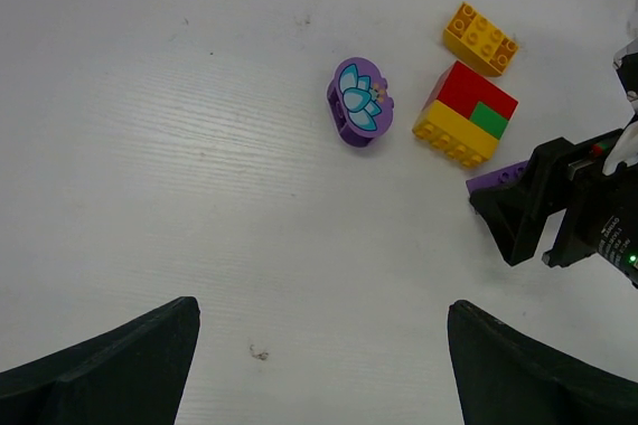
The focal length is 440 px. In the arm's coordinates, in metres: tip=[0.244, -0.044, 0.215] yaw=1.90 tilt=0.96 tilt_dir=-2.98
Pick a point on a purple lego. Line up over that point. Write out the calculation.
Purple lego: at (360, 105)
Going straight down, the gripper lands at: (271, 295)
Offset right in the image ≈ 0.062 m
Offset up in the image ≈ 0.144 m
Image right, in the arm's axes = (cos(yaw), sin(yaw)) = (cos(1.90), sin(1.90)) = (-0.323, 0.946)
Image up, in the arm's axes = (-sin(yaw), cos(yaw)) = (-0.946, -0.323)
Move = offset right × image right + offset up × image up = 0.062 × (-0.323, 0.946) + 0.144 × (-0.946, -0.323) = (-0.156, 0.012) m
Goal = tip + move = (0.244, -0.044) + (-0.156, 0.012) = (0.088, -0.032) m
Length of the move = √((-0.156)² + 0.012²) = 0.156 m
Lined up already (within 0.02 m)? 0.156 ≥ 0.02, so no
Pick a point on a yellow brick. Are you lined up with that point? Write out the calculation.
Yellow brick: at (470, 36)
Going straight down, the gripper lands at: (271, 295)
Offset right in the image ≈ 0.158 m
Offset up in the image ≈ 0.215 m
Image right, in the arm's axes = (cos(yaw), sin(yaw)) = (cos(1.90), sin(1.90)) = (-0.323, 0.946)
Image up, in the arm's axes = (-sin(yaw), cos(yaw)) = (-0.946, -0.323)
Move = offset right × image right + offset up × image up = 0.158 × (-0.323, 0.946) + 0.215 × (-0.946, -0.323) = (-0.254, 0.080) m
Goal = tip + move = (0.244, -0.044) + (-0.254, 0.080) = (-0.010, 0.036) m
Length of the move = √((-0.254)² + 0.080²) = 0.266 m
Lined up (within 0.02 m)? 0.266 ≥ 0.02, so no
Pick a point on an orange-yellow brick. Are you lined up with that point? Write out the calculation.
Orange-yellow brick: at (448, 131)
Going straight down, the gripper lands at: (271, 295)
Offset right in the image ≈ 0.133 m
Offset up in the image ≈ 0.130 m
Image right, in the arm's axes = (cos(yaw), sin(yaw)) = (cos(1.90), sin(1.90)) = (-0.323, 0.946)
Image up, in the arm's axes = (-sin(yaw), cos(yaw)) = (-0.946, -0.323)
Move = offset right × image right + offset up × image up = 0.133 × (-0.323, 0.946) + 0.130 × (-0.946, -0.323) = (-0.166, 0.084) m
Goal = tip + move = (0.244, -0.044) + (-0.166, 0.084) = (0.078, 0.040) m
Length of the move = √((-0.166)² + 0.084²) = 0.186 m
Lined up (within 0.02 m)? 0.186 ≥ 0.02, so no
